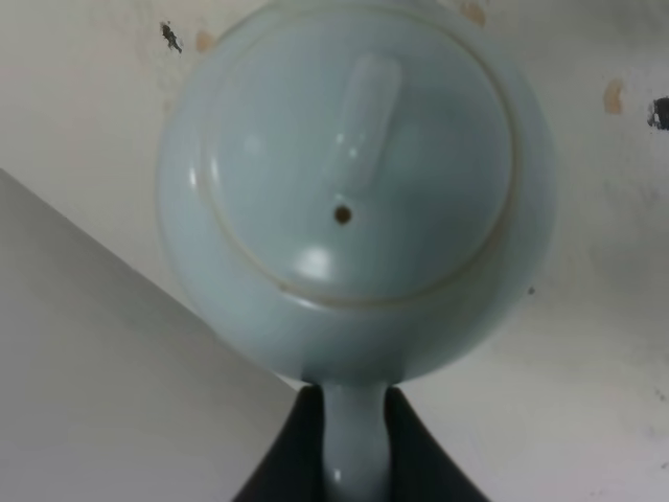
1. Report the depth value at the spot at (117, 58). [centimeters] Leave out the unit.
28.8
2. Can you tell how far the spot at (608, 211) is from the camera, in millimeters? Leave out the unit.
204
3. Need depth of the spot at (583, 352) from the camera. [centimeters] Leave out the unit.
25.2
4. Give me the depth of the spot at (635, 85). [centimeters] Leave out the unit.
17.2
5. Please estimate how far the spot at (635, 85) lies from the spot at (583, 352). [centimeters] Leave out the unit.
11.8
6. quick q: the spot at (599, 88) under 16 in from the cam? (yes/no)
yes
